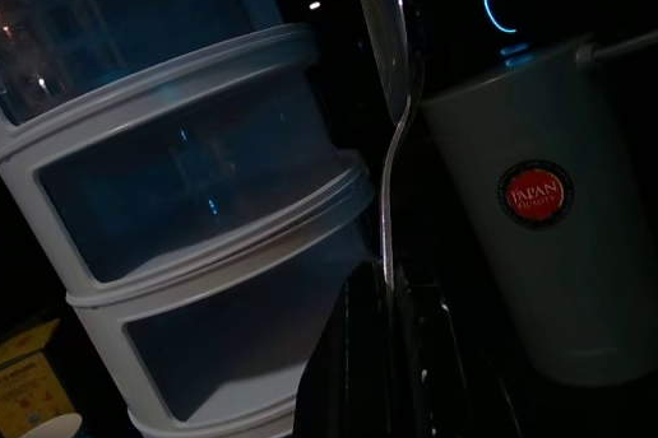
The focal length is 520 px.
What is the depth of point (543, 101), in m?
0.32
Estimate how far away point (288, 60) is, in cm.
34.1
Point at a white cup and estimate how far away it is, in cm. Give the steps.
Position in the image: (547, 231)
Endpoints: (487, 258), (638, 193)
Apparent size = sqrt((638 - 487)^2 + (258 - 193)^2) = 164 px
Real size ≈ 10.8 cm
Distance from the camera = focal length * real size / apparent size = 520 * 10.8 / 164 = 34.2 cm
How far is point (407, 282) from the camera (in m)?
0.09
